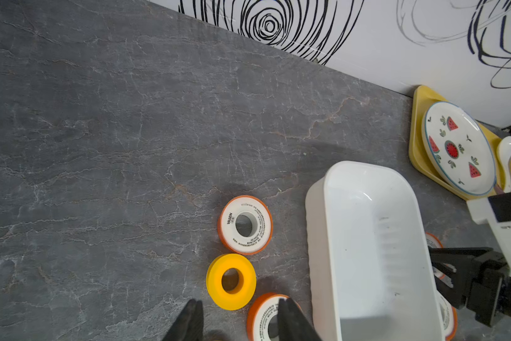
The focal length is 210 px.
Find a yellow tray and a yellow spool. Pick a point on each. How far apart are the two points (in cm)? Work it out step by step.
Yellow tray: pixel (425, 96), depth ≈ 47.7 cm
Yellow spool: pixel (230, 300), depth ≈ 23.9 cm
Difference across the image ≈ 53.9 cm
Depth difference = 47.7 - 23.9 = 23.8 cm
Distance = √(difference across the image² + depth difference²) = √(53.9² + 23.8²) = 58.9 cm
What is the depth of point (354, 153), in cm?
38.7
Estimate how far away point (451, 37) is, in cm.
39.4
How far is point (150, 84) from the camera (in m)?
0.305
